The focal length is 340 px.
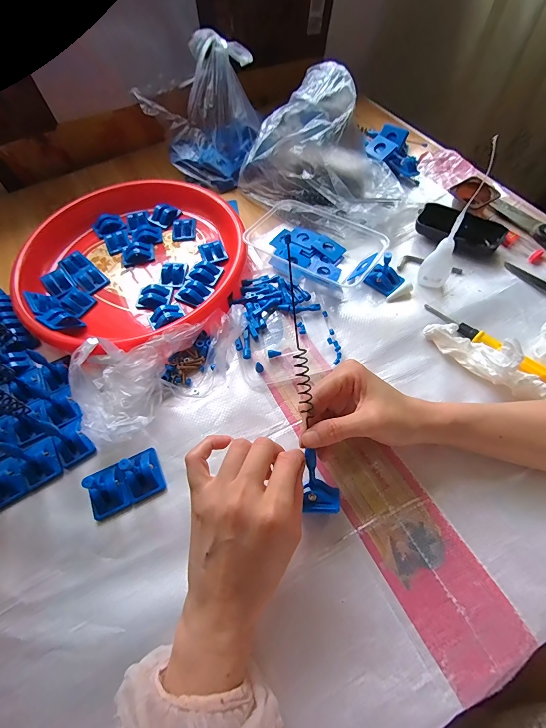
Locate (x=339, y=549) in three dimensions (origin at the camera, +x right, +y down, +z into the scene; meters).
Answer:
(0.058, 0.162, 0.291)

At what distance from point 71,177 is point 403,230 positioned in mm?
586

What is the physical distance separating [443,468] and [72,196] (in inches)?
26.70

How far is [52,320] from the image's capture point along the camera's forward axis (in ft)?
1.30

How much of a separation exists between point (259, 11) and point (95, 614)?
874mm

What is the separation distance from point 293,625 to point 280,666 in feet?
0.09

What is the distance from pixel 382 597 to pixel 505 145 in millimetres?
1359

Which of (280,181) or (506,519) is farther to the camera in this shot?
(280,181)

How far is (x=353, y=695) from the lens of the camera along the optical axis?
0.805ft

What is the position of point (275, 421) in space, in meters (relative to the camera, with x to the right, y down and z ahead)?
(0.002, 0.061, 0.353)

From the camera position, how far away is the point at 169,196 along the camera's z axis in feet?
1.69

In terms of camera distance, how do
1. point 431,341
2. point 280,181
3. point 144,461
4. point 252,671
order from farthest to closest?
point 280,181 > point 431,341 > point 144,461 > point 252,671

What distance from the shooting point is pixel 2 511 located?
1.061 ft

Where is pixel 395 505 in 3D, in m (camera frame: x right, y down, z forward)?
(0.111, 0.128, 0.304)

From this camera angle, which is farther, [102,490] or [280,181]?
[280,181]

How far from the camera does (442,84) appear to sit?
90.0 cm

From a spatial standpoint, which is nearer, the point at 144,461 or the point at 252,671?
the point at 252,671

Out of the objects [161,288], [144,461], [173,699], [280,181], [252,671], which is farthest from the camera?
[280,181]

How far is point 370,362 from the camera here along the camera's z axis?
37.9 centimetres

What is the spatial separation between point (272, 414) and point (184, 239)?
11.99 inches

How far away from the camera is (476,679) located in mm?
246

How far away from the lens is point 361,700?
0.24 m

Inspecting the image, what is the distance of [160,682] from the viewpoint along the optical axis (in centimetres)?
21.3
